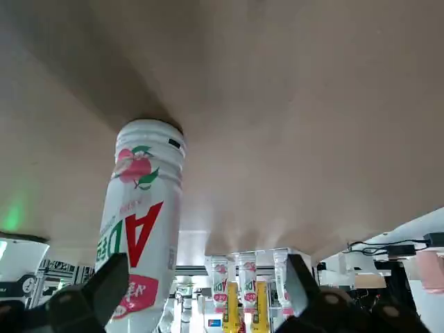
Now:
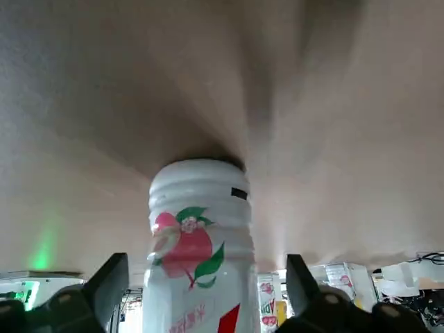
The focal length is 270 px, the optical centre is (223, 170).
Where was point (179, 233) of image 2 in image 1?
[132, 160]
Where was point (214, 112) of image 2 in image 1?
[158, 87]
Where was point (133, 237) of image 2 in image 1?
[102, 193]
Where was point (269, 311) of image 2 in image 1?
[221, 289]
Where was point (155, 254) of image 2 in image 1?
[115, 172]
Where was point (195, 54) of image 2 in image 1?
[145, 53]
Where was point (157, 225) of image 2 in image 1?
[119, 157]
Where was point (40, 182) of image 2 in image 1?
[40, 126]
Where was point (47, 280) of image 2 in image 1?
[14, 242]
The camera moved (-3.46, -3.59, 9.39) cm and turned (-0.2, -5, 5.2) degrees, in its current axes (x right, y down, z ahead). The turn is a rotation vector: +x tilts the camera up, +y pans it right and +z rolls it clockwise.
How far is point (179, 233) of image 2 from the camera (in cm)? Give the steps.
In image 1: (132, 160)
Lens distortion: small
Corrected for the turn = (132, 160) rotated by (0.2, 5, -5.2) degrees = (157, 166)
Disparity in y = 166 - 233 = -67 px
Pixels from centre = 166 - 170 = -4 px
Depth = (focal length · move down - pixels from centre · move ahead) / disparity = (270 · (-3.59) - (-4) · 9.39) / (-67) = (-969.3 - (-37.56)) / (-67) = -931.74 / (-67) = 13.9 cm
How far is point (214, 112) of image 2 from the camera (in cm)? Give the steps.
In image 1: (158, 87)
Lens distortion: small
Corrected for the turn = (158, 87) rotated by (0.2, 5, -5.2) degrees = (175, 93)
Disparity in x = 175 - 214 = -39 px
Pixels from centre = 175 - 223 = -48 px
Depth = (focal length · move right - pixels from centre · move ahead) / disparity = (270 · (-3.46) - (-48) · 9.39) / (-39) = (-934.2 - (-450.72)) / (-39) = -483.48 / (-39) = 12.4 cm
